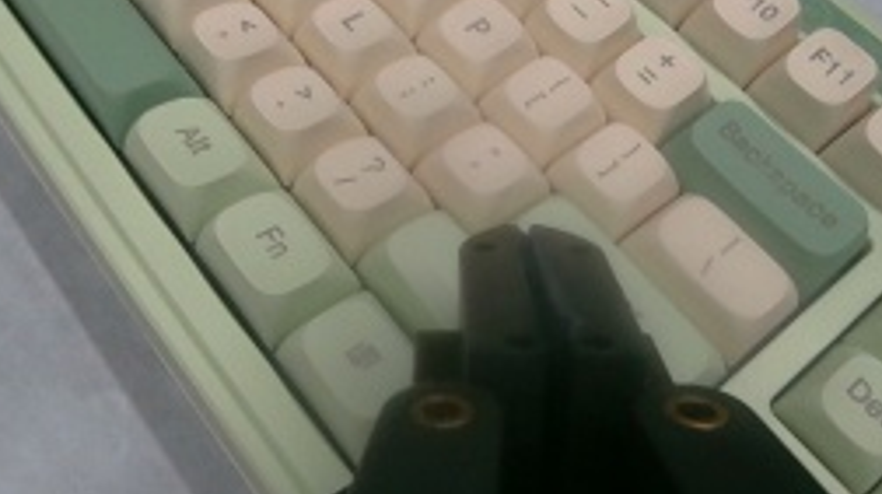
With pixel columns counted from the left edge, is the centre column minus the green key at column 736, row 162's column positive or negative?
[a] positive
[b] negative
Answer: b
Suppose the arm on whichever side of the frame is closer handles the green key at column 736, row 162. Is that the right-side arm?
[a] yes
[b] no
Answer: a
